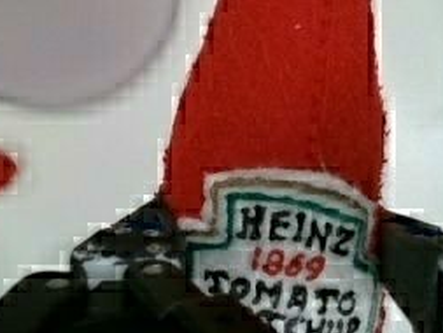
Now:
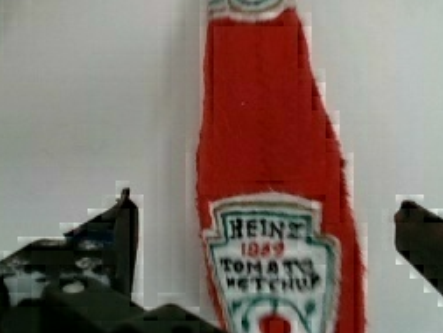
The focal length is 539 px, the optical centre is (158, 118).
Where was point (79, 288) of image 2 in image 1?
on the gripper
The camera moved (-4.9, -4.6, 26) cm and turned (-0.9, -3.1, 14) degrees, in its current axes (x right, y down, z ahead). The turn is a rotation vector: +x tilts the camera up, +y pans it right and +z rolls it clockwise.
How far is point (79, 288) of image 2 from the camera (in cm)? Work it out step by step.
Same point in image 1: it moves with the camera, so can't triangulate
Estimated depth ≈ 10.1 cm
